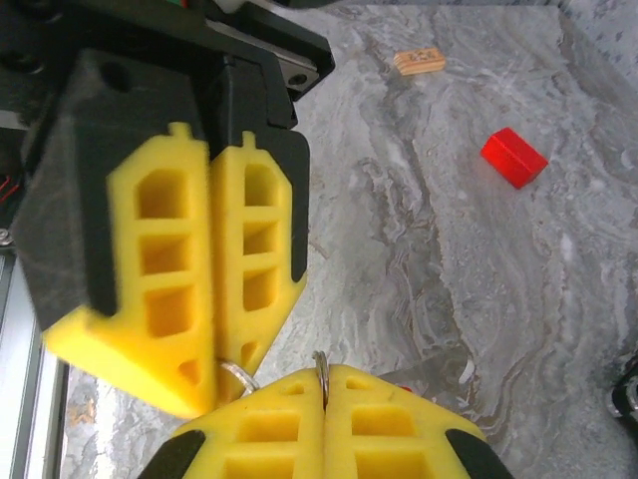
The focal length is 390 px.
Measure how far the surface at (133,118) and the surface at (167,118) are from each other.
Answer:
0.7 cm.
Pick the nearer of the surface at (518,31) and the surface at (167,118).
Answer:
The surface at (167,118).
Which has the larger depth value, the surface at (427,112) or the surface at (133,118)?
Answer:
The surface at (427,112).
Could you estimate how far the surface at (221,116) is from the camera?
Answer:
8.8 cm.
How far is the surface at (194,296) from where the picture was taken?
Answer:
8.2 cm.
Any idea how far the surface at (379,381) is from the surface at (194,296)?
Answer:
4.2 cm.
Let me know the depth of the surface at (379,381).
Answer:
8.1 cm.
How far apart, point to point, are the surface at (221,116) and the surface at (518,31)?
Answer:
67.1 cm.
